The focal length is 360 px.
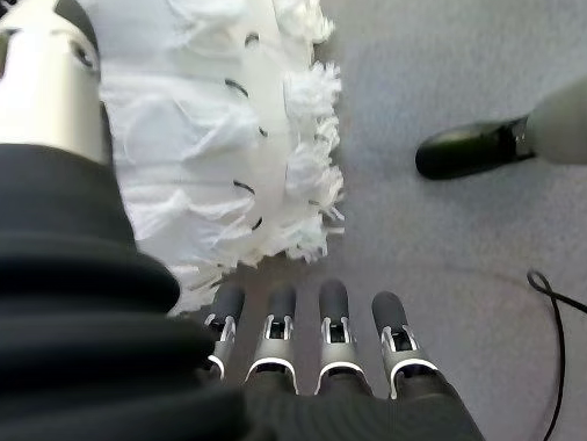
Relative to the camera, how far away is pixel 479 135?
0.486 meters

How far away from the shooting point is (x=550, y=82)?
0.480 meters

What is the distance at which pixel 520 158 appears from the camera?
48.7 cm

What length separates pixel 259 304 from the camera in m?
0.645

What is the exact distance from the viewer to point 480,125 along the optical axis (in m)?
0.493

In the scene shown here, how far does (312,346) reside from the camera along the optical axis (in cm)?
64.7

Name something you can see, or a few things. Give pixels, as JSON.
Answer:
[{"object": "cushion", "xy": [210, 122]}]

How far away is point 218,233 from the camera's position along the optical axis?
32.0 centimetres

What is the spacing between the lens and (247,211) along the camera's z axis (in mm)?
344
